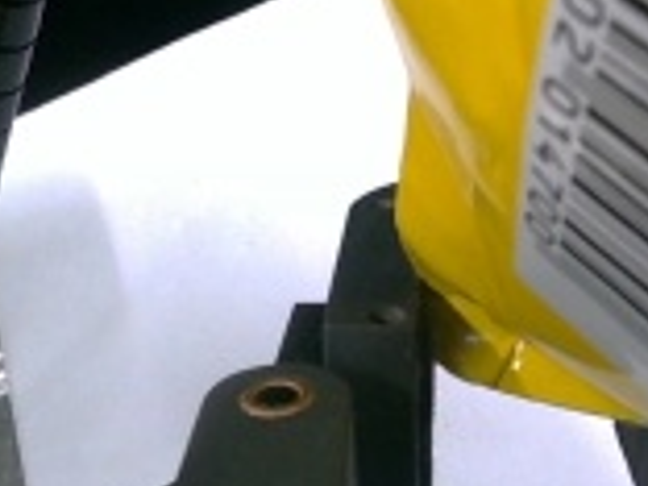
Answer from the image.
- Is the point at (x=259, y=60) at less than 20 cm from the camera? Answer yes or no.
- no
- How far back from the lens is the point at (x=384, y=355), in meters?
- about 0.088 m
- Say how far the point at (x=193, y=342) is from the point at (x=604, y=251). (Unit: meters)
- about 0.236 m
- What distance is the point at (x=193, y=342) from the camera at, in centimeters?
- about 28.9 cm
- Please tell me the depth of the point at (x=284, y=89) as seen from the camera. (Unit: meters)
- about 0.365 m
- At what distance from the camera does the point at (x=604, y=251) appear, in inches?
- about 2.5 in
